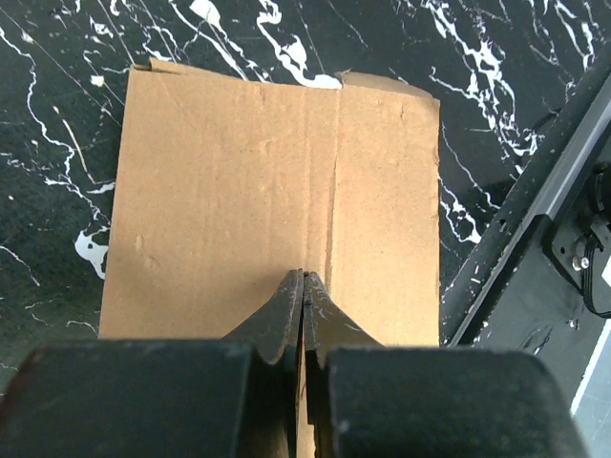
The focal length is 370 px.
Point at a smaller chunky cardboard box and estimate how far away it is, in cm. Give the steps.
Position in the image: (249, 181)
Edges: (115, 198), (436, 206)
Apparent size = √((436 - 115)² + (206 - 198)²) = 321 px
Actual size ≈ 13.7 cm
Depth = focal length × actual size / apparent size = 370 × 13.7 / 321 = 15.8 cm
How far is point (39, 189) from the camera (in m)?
0.185
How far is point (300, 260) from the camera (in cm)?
15.6
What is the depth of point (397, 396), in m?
0.031
